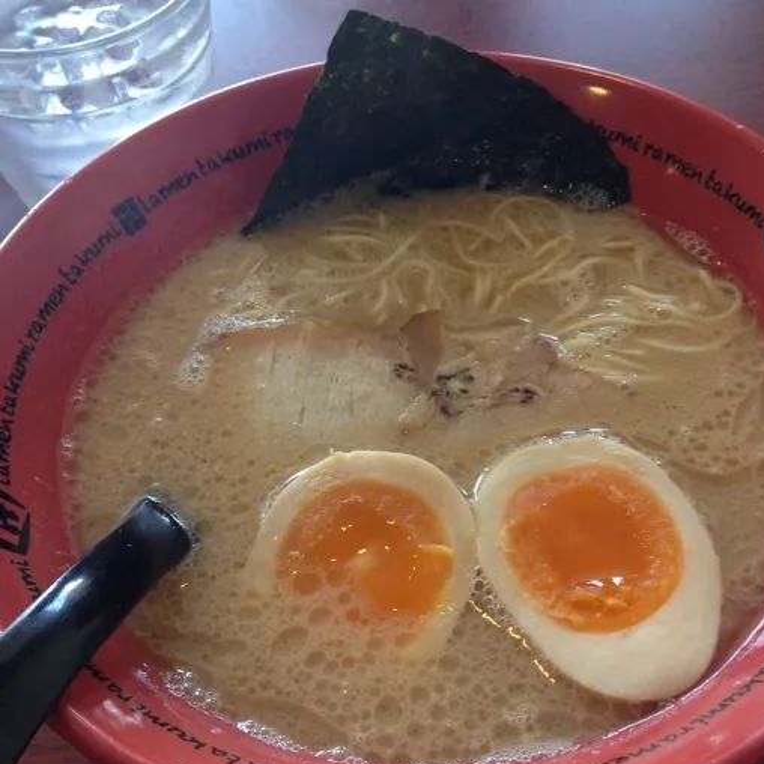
Q: Could you estimate how far the soft boiled egg half at (x=602, y=564) is from the camera, in cm?
A: ~28.4 cm.
Q: Determine the distance from the nori seaweed sheet at (x=433, y=125) to the soft boiled egg half at (x=602, y=564). In cm, please.
A: ~12.0 cm.
Q: Estimate the camera's range to the chashu pork slice. In cm, please.
A: ~32.1 cm.
Q: Quick one: depth of the nori seaweed sheet, in cm?
A: ~34.2 cm.
Q: Estimate how far from the lens pixel (x=385, y=142) is. In cm, please.
A: ~34.4 cm.
